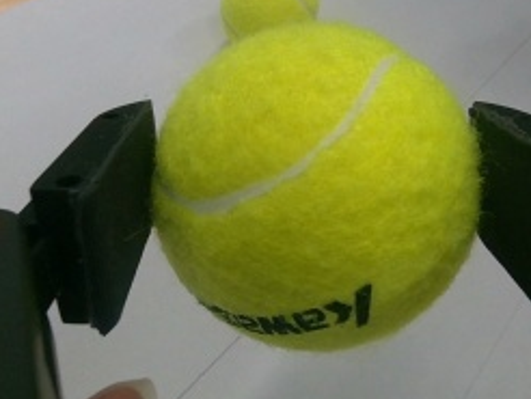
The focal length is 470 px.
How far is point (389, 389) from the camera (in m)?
0.206
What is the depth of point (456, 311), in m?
0.231
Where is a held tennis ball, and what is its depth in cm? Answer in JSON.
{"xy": [314, 184], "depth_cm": 8.1}
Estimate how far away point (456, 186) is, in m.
0.090
